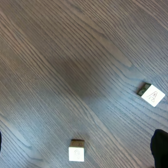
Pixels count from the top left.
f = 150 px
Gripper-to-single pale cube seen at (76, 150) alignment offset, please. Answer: 0.6 inches to the right; 7.1 inches down.
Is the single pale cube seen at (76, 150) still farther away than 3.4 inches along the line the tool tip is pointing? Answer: Yes.
